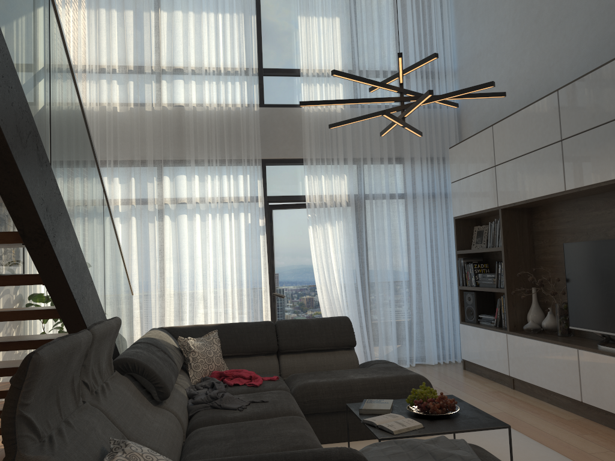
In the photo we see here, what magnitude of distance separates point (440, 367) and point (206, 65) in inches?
173

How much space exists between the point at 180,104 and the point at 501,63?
3.53 meters

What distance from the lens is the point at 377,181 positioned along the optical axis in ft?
20.4

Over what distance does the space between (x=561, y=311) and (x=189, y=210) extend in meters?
3.81

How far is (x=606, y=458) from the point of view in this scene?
3.13 metres

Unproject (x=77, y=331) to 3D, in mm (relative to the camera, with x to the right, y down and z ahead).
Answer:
(-1156, 505, 2674)

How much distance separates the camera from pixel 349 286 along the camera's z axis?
608cm

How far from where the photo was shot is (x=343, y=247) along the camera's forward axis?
19.9ft

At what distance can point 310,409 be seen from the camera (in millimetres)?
3536

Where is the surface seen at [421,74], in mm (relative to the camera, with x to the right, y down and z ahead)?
(1394, -1909, 6523)

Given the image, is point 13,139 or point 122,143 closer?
point 13,139

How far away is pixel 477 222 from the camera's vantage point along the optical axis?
237 inches

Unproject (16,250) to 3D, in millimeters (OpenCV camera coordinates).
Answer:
(-2682, 185, 4910)

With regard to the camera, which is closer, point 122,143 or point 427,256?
point 122,143

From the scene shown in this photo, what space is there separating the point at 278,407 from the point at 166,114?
406 cm

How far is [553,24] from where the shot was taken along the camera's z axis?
4.67 meters

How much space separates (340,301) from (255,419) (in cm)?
314

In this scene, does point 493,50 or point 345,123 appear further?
point 493,50

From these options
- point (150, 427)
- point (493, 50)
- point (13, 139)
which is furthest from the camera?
point (493, 50)

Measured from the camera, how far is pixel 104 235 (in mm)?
3330

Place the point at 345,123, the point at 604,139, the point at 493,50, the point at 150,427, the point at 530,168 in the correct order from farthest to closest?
the point at 493,50 > the point at 530,168 > the point at 604,139 > the point at 345,123 > the point at 150,427

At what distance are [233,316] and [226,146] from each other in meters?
1.89

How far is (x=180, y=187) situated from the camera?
6.00 metres
